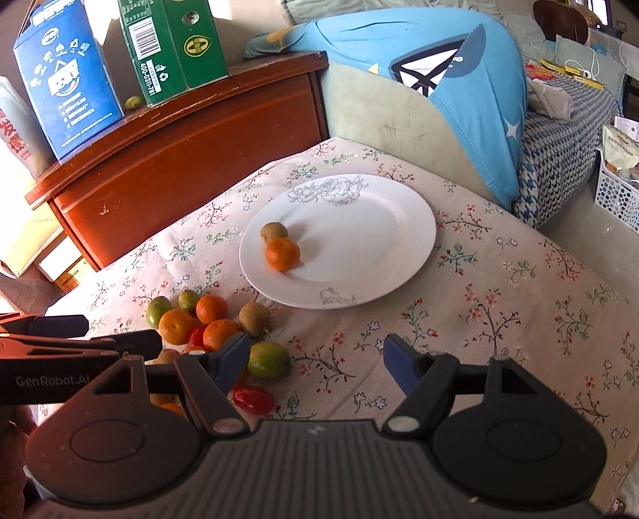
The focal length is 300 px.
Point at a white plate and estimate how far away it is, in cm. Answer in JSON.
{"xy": [364, 233], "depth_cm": 30.1}
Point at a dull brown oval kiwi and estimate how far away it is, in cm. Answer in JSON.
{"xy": [274, 229], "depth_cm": 30.0}
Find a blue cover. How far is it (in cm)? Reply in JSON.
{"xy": [458, 56], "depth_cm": 21.8}
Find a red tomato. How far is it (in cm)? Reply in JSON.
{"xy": [251, 399], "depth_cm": 19.1}
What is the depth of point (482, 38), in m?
0.186
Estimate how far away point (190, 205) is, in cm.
41.9
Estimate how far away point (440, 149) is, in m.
0.316
